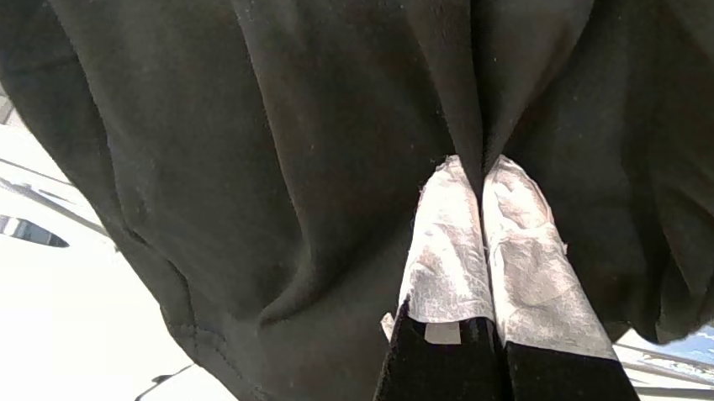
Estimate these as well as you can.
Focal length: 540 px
range to the surface at (626,266): 0.133 m
sensor-to-surface at (409,118) distance: 0.122 m
camera depth of the surface at (612,215): 0.125 m
closest between the surface at (81,366) and the surface at (424,161): The surface at (424,161)
the surface at (44,331) distance to camera: 1.455 m
